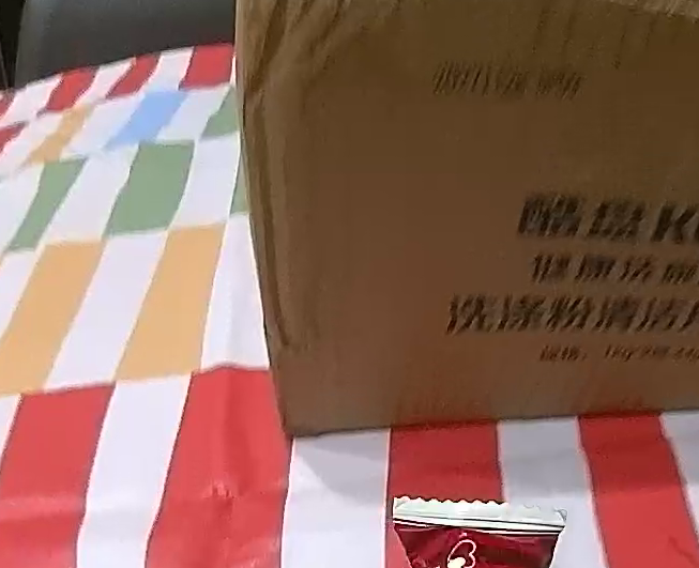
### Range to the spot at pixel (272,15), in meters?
The spot at pixel (272,15) sits about 0.13 meters away.

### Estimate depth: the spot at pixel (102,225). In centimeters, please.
Looks like 34 centimeters.

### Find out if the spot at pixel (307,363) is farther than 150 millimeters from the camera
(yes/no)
Yes.

